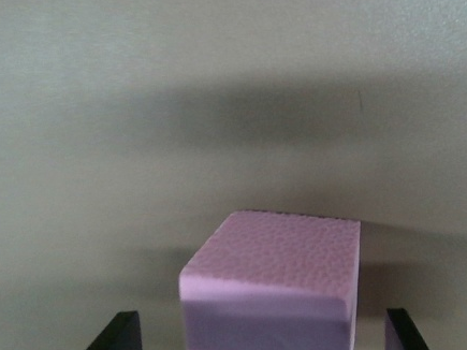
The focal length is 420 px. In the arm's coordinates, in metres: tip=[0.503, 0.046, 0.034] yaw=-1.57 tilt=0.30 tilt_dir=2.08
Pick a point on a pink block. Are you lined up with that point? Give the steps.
Pink block: at (268, 290)
Spot straight below the gripper: (263, 315)
Gap right in the picture ≈ 0.011 m
Gap up in the picture ≈ 0.028 m
Picture right, in the arm's axes = (cos(yaw), sin(yaw)) = (cos(-1.57), sin(-1.57)) = (0.001, -1.000)
Picture up, in the arm's axes = (-sin(yaw), cos(yaw)) = (1.000, 0.001)
Move = gap right * picture right + gap up * picture up = 0.011 * (0.001, -1.000) + 0.028 * (1.000, 0.001) = (0.028, -0.011) m
New position = tip + move = (0.503, 0.046) + (0.028, -0.011) = (0.531, 0.035) m
Distance to move = sqrt(0.028^2 + (-0.011)^2) = 0.030 m
Lined up (within 0.02 m)? 0.030 >= 0.02, so no
